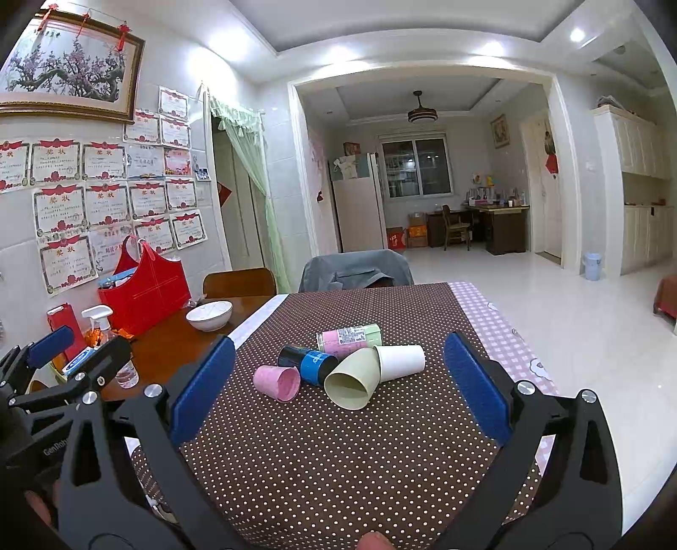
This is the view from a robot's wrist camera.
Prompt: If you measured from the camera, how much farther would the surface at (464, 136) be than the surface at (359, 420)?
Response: about 4.10 m

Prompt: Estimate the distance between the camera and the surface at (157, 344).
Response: about 0.67 m

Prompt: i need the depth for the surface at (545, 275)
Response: about 2.41 m

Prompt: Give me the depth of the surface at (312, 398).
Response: about 0.42 m

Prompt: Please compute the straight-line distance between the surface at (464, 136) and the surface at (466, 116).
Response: about 0.43 m

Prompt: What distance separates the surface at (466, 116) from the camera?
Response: about 4.17 m

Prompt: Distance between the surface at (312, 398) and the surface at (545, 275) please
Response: about 3.19 m

